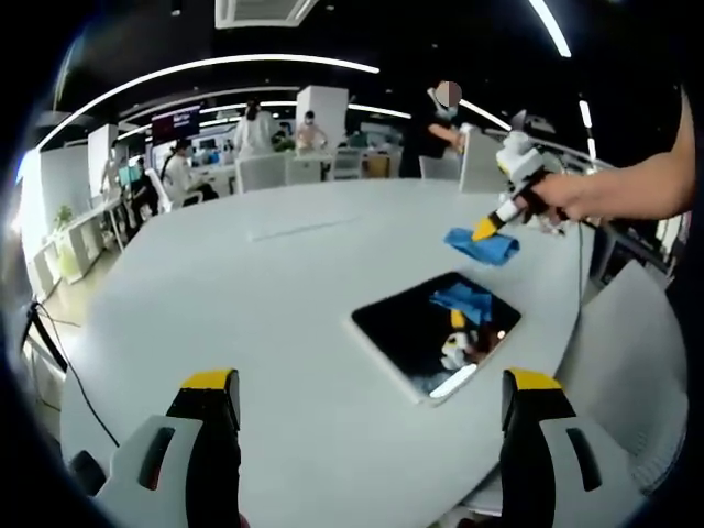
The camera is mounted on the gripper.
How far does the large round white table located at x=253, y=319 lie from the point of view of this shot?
The large round white table located at x=253, y=319 sits about 0.287 m away.
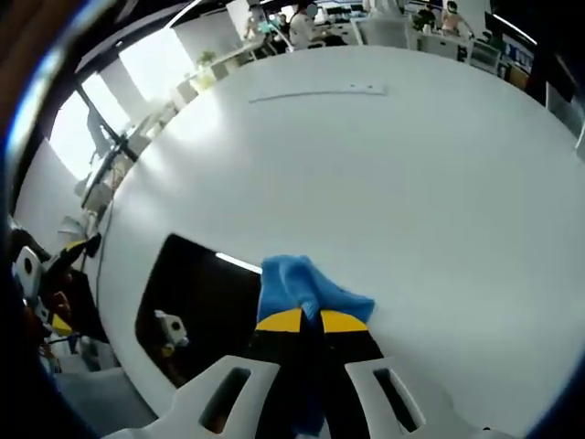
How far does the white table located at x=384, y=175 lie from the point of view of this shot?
The white table located at x=384, y=175 sits about 0.176 m away.
